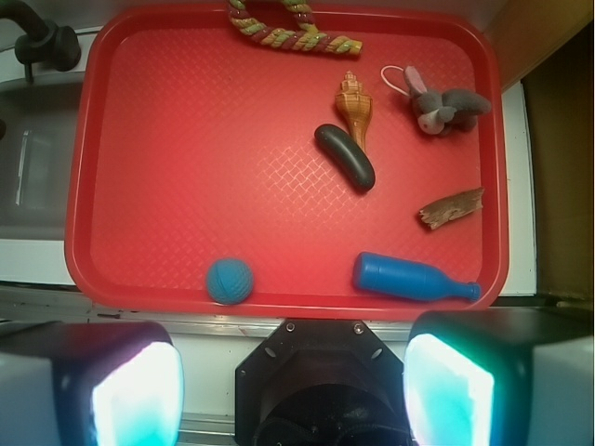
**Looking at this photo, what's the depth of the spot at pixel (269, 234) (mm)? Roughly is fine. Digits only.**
276

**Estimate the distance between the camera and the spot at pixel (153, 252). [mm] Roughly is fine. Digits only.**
275

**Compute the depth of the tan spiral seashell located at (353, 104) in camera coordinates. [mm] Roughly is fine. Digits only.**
268

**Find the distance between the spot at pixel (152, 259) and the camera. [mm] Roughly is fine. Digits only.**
275

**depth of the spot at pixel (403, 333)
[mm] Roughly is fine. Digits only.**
267

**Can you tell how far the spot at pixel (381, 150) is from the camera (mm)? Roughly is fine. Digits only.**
284

